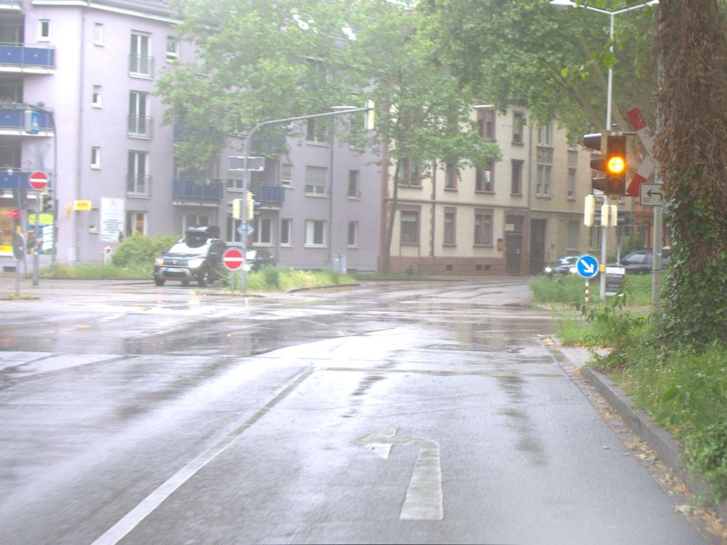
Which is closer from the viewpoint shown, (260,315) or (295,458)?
(295,458)

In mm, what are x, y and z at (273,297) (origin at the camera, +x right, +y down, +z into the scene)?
(-2625, 731, 45353)

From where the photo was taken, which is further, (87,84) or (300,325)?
(87,84)

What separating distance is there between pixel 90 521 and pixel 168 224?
6516 centimetres

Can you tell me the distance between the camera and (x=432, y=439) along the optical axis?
41.0 feet

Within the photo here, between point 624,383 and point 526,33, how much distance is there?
33.3 m

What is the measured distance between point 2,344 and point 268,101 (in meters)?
44.0

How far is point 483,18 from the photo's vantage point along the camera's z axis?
48.3 meters

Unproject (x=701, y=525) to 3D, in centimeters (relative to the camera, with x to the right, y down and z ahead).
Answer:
(194, 144, 893)

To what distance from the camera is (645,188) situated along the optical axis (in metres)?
21.6

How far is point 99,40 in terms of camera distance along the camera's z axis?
69.1 metres

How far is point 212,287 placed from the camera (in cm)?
4543

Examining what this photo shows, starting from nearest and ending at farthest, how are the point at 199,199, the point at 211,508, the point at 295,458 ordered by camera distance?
the point at 211,508 < the point at 295,458 < the point at 199,199

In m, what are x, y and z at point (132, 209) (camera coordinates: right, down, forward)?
(-10.58, -2.86, 71.39)

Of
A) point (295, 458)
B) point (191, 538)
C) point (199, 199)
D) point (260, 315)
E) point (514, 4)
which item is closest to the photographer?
point (191, 538)

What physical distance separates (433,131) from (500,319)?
3574 centimetres

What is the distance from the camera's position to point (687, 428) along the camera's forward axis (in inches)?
410

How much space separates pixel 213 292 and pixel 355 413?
3091 cm

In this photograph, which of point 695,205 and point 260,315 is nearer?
point 695,205

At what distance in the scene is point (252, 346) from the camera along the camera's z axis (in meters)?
45.3

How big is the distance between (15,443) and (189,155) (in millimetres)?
63144

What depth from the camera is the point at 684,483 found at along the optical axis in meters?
10.4

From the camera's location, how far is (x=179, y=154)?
73.6 meters
